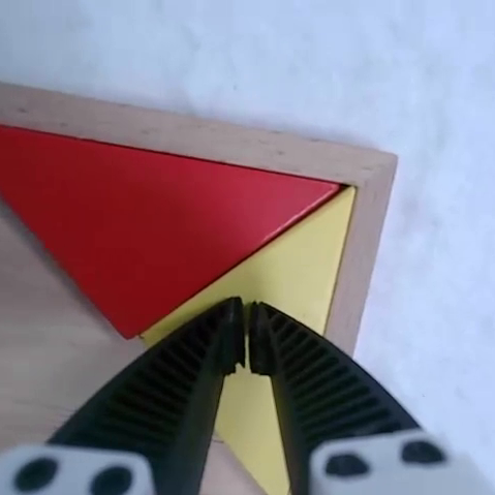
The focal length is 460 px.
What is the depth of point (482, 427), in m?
0.149
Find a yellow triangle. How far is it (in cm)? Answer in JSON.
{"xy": [288, 274], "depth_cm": 12.9}
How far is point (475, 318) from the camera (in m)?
0.142
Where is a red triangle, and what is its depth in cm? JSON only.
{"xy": [144, 226], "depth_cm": 12.1}
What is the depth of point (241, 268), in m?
0.127
